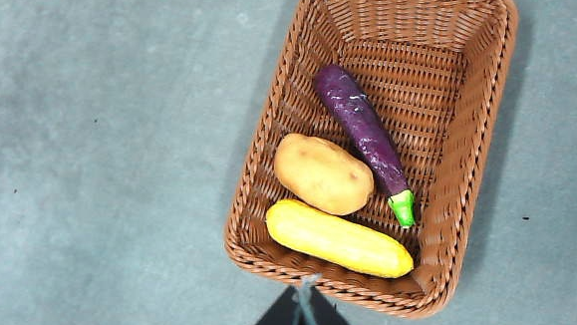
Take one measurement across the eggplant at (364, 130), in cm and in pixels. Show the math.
True size: about 15.5 cm
Edge pixels: (325, 67), (414, 211)
Size in pixels = sqrt((414 - 325)^2 + (211 - 67)^2) = 169 px
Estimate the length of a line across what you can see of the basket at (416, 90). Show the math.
True size: about 19.1 cm
Edge pixels: (264, 108), (486, 161)
Size in pixels = sqrt((486 - 264)^2 + (161 - 108)^2) = 228 px
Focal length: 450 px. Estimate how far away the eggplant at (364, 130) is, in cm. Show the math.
Distance from the camera = focal length * true size / size in pixels = 450 * 15.5 / 169 = 41.3 cm
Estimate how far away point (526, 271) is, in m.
0.389
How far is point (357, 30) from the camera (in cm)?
45.4
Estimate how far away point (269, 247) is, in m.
0.395
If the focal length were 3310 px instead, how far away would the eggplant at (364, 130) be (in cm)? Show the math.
Distance from the camera = focal length * true size / size in pixels = 3310 * 15.5 / 169 = 303.6 cm
